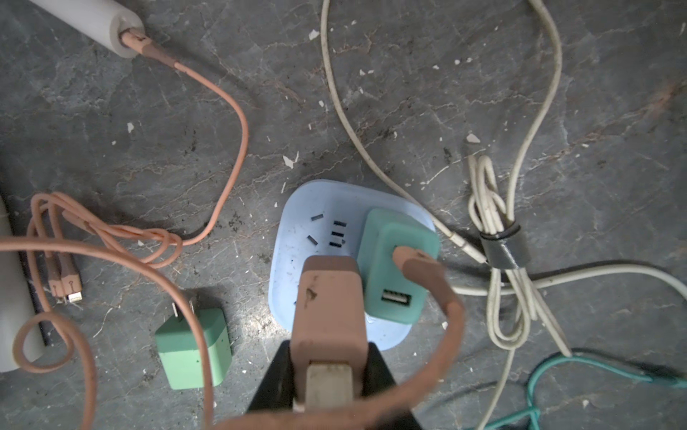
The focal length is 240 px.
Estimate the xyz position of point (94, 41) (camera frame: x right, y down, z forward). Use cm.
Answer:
(-15.2, -10.4, 15.4)

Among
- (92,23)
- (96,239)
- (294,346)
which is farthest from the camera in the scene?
(96,239)

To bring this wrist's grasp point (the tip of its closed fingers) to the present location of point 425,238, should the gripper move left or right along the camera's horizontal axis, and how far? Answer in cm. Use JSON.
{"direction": "right", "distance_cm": 4.7}

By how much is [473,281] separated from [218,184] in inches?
7.82

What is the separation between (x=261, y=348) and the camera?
0.194 metres

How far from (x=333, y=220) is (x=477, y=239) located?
4.31 inches

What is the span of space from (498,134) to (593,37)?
74mm

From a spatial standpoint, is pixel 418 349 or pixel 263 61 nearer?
pixel 263 61

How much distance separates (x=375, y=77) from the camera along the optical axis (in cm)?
15.5

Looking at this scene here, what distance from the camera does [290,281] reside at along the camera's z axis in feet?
0.505

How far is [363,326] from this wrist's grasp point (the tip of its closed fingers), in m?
0.016

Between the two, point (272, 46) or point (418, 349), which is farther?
point (418, 349)

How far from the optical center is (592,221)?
0.170 m

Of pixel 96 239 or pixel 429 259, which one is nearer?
pixel 429 259

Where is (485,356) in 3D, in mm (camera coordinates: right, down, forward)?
(124, 105, 192)

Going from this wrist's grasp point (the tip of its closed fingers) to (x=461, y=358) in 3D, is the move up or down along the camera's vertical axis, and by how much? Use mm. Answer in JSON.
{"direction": "down", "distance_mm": 57}

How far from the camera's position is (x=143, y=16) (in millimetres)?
151

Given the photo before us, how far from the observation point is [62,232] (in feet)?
0.587

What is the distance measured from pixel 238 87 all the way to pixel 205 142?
41 millimetres

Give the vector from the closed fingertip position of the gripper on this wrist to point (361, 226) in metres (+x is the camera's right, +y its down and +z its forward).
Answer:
(0.018, -0.044, 0.054)

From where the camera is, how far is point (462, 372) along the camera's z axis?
0.640 feet

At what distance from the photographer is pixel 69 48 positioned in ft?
0.508

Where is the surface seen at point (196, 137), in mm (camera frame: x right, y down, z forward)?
(-92, -50, 164)

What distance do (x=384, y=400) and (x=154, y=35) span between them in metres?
0.217

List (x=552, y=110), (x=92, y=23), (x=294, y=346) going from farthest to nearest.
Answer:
(x=552, y=110) > (x=92, y=23) > (x=294, y=346)

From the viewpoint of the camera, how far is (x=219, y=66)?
15.6 centimetres

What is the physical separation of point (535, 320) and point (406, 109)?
18.1 cm
